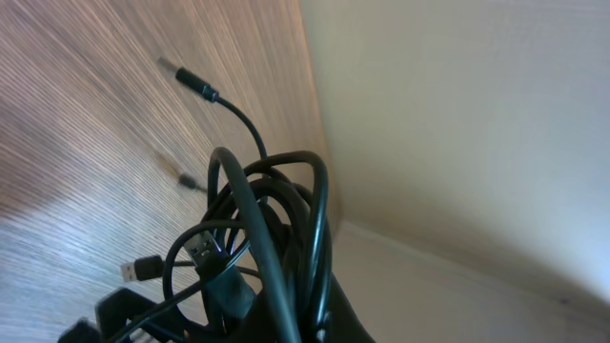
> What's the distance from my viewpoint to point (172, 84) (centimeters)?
27.8 cm
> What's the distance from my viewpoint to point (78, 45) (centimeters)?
20.3 cm
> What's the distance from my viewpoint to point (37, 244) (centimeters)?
21.7 cm
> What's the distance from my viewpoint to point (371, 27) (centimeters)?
41.3 cm
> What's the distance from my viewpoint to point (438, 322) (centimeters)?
83.9 cm
